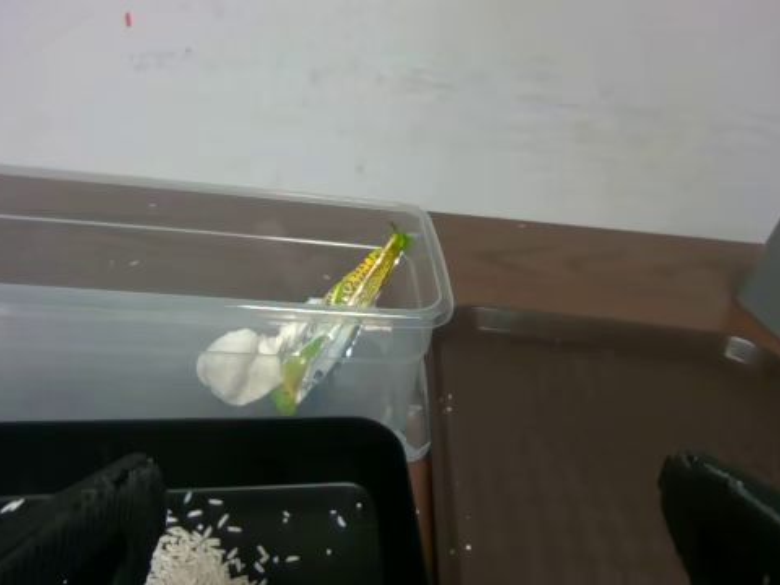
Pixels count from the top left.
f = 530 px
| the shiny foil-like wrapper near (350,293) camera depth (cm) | 33 |
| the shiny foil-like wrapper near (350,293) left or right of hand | left |
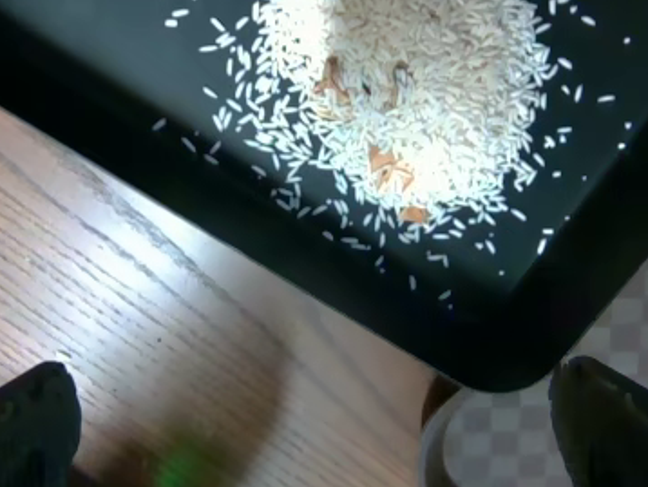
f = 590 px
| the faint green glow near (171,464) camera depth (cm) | 27 |
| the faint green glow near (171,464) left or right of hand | left |
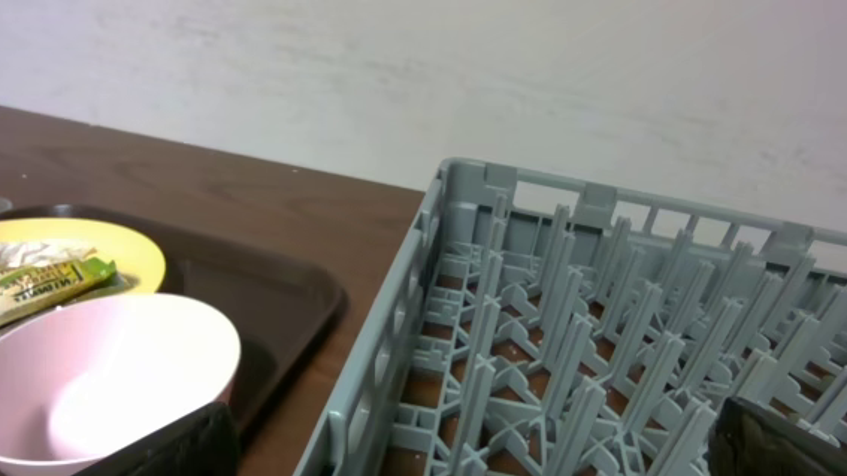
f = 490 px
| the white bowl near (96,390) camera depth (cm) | 27 |
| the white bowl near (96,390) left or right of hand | left |
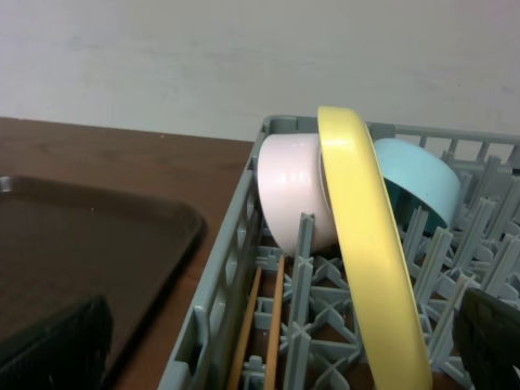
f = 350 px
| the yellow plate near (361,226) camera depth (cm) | 14 |
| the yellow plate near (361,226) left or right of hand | right |
